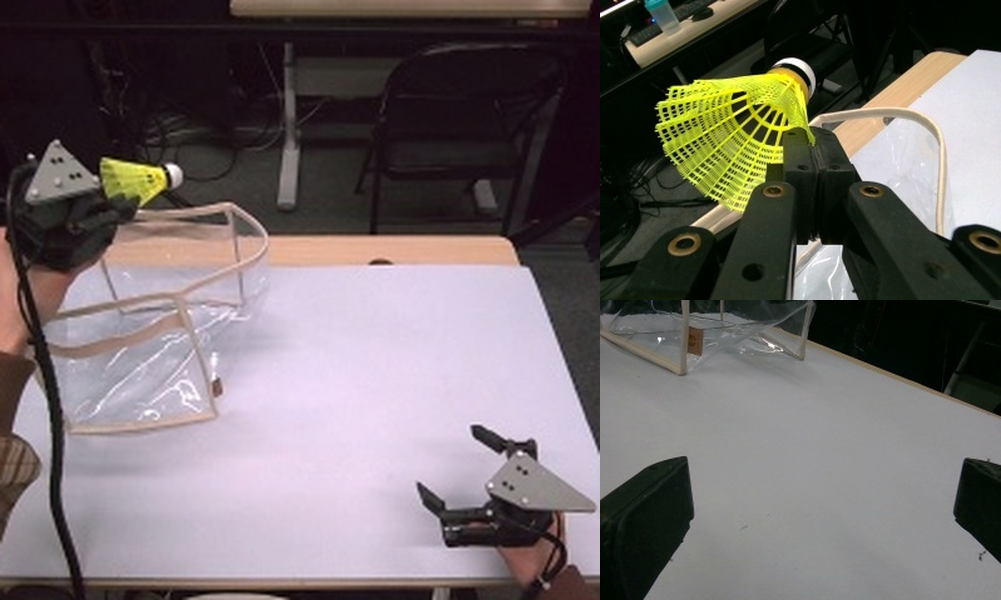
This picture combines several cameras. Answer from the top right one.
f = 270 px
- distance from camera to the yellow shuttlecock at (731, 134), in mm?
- It's about 164 millimetres away.
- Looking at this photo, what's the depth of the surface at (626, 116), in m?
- That's 1.464 metres.
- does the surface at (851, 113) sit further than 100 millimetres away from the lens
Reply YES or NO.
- YES.
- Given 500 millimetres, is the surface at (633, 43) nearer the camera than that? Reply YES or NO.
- NO.
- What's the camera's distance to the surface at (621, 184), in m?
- About 1.600 metres from the camera.
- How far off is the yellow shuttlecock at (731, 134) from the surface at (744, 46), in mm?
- My estimate is 1514 millimetres.
